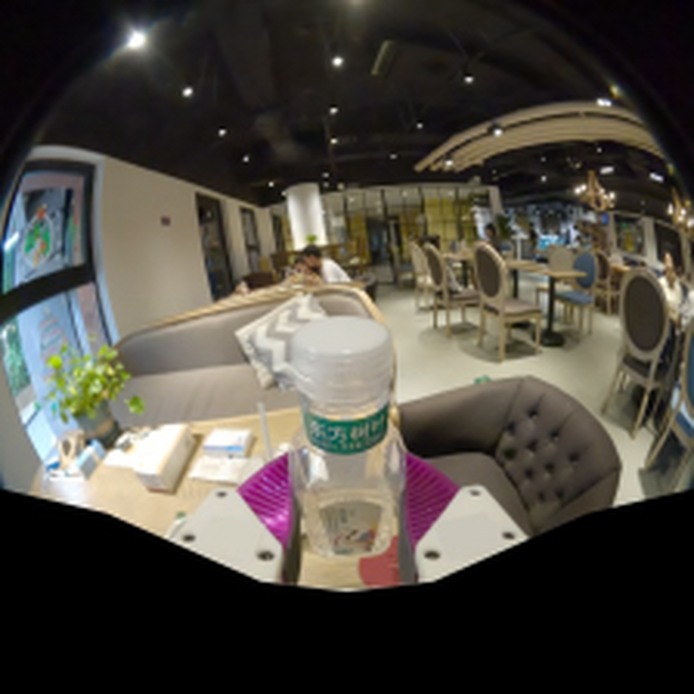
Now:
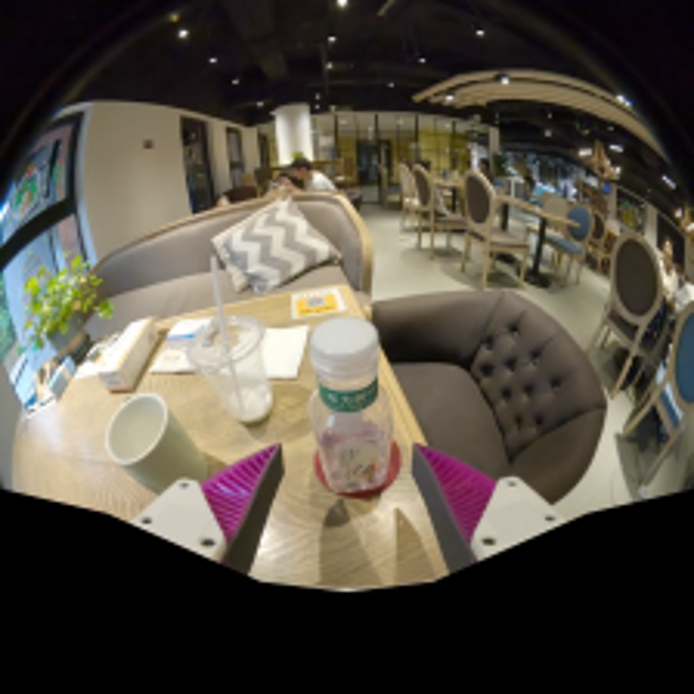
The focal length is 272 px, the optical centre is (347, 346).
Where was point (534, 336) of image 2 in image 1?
[552, 416]
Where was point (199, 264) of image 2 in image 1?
[224, 356]
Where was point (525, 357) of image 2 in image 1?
[545, 438]
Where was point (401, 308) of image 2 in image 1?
[426, 407]
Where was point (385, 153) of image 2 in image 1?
[394, 229]
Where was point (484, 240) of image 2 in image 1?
[499, 312]
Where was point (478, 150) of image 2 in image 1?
[482, 213]
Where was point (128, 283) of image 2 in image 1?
[151, 366]
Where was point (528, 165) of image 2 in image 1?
[529, 218]
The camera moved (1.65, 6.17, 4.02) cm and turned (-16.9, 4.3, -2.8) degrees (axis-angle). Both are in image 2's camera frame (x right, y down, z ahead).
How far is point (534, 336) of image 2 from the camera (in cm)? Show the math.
In image 1: (552, 416)
Lens distortion: too large to triangulate
Estimated depth ≈ 51.2 cm
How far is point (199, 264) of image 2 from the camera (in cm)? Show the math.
In image 1: (224, 356)
Lens distortion: too large to triangulate
Estimated depth ≈ 127.7 cm
